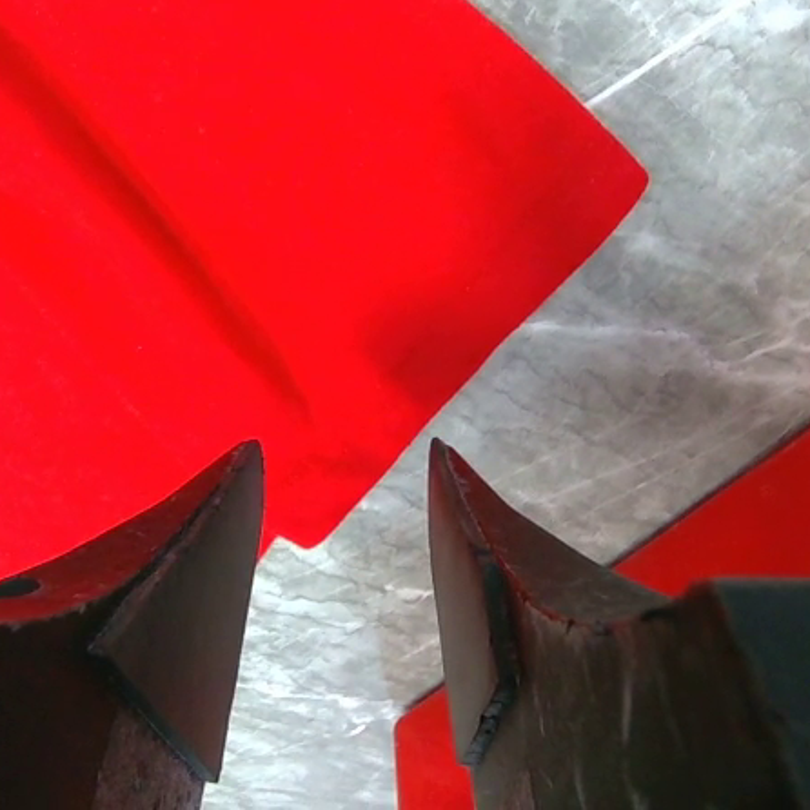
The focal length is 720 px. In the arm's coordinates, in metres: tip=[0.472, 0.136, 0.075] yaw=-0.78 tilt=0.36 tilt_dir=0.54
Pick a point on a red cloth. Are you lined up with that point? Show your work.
Red cloth: pixel (129, 206)
Where the gripper would land: (332, 338)
Gap right in the picture ≈ -0.049 m
Gap up in the picture ≈ 0.039 m
Picture right, in the arm's axes = (cos(yaw), sin(yaw)) = (cos(-0.78), sin(-0.78)) = (0.711, -0.703)
Picture up, in the arm's axes = (-sin(yaw), cos(yaw)) = (0.703, 0.711)
Move = gap right · picture right + gap up · picture up = -0.049 · (0.711, -0.703) + 0.039 · (0.703, 0.711) = (-0.007, 0.062) m
Goal = tip + move = (0.472, 0.136) + (-0.007, 0.062) = (0.465, 0.198) m
Length of the move = √((-0.007)² + 0.062²) = 0.062 m
Lined up (within 0.02 m)? 0.062 ≥ 0.02, so no
